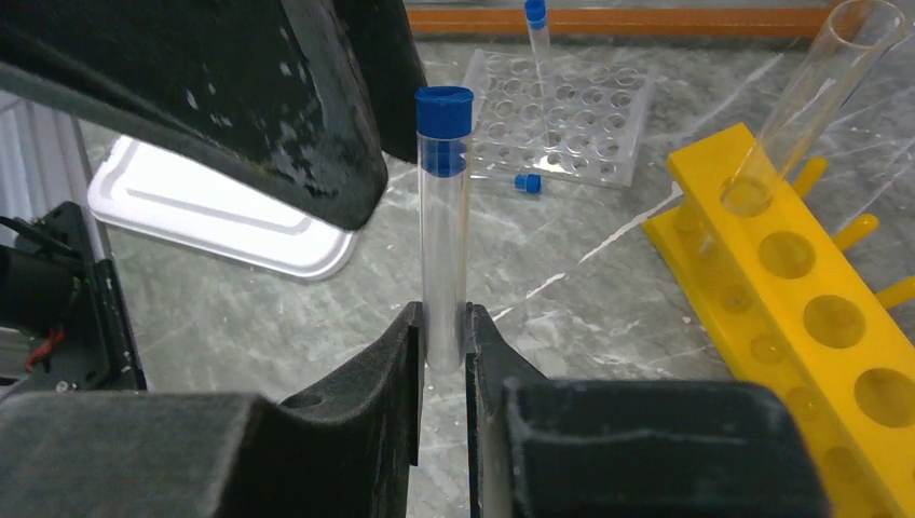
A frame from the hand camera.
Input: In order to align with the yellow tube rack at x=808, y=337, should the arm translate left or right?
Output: Right
